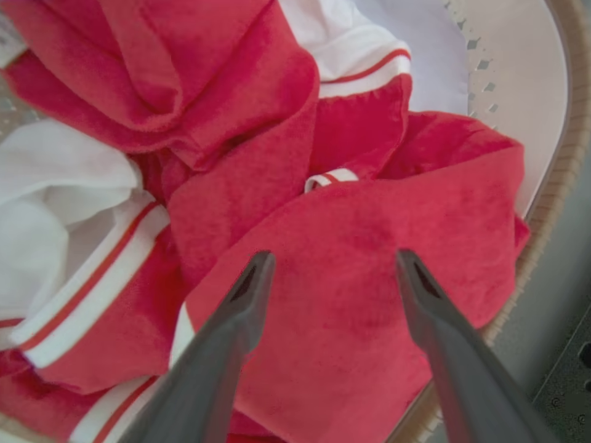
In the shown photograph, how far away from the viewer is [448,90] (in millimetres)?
189

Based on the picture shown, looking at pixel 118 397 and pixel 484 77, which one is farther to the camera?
pixel 484 77

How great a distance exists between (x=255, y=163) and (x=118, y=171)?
0.060 meters

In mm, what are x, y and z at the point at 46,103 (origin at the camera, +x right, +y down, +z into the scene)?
(-98, -46, 127)

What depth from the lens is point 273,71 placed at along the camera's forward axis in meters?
0.141

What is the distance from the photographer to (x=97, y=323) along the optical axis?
0.128 m

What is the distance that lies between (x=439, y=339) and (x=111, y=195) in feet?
0.474

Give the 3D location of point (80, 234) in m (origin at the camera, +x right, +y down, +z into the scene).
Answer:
(-0.097, 0.006, 0.144)

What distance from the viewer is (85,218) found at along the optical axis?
0.144m

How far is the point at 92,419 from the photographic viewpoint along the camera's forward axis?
0.128m

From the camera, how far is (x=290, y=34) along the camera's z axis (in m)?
0.145

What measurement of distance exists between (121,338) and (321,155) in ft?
0.403

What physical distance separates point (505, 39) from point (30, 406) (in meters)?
0.278

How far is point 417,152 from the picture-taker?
14.5 cm

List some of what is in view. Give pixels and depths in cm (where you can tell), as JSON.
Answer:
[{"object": "cream perforated basket", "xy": [575, 154], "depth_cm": 11.6}, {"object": "clothing", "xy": [353, 295]}]

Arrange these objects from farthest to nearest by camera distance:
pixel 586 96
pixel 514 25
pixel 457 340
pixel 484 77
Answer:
pixel 484 77, pixel 514 25, pixel 586 96, pixel 457 340

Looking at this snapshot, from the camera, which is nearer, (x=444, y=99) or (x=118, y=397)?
(x=118, y=397)

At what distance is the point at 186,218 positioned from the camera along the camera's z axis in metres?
0.142
